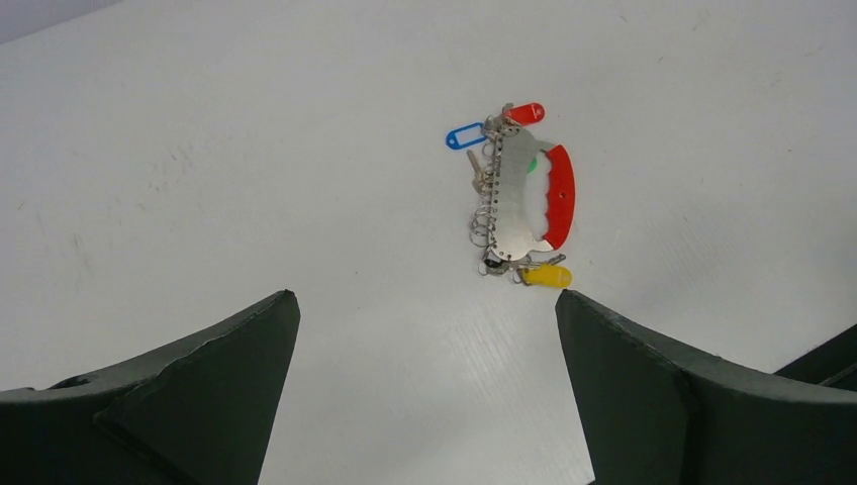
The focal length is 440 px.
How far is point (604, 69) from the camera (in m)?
0.508
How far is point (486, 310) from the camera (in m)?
0.430
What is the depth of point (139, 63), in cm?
50.9
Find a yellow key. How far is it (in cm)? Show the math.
Pixel: (549, 275)
Edges: (521, 272), (572, 278)
Span in pixels = √((572 - 521)² + (278 - 272)²) = 51 px
Physical span ≈ 5.1 cm
Depth = focal length × physical span / span in pixels = 440 × 5.1 / 51 = 44.0 cm
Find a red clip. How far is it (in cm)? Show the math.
Pixel: (528, 113)
Edges: (510, 118), (544, 111)
Span in pixels = √((544 - 510)² + (118 - 111)²) = 35 px
Physical span ≈ 4.0 cm
Depth = focal length × physical span / span in pixels = 440 × 4.0 / 35 = 50.3 cm
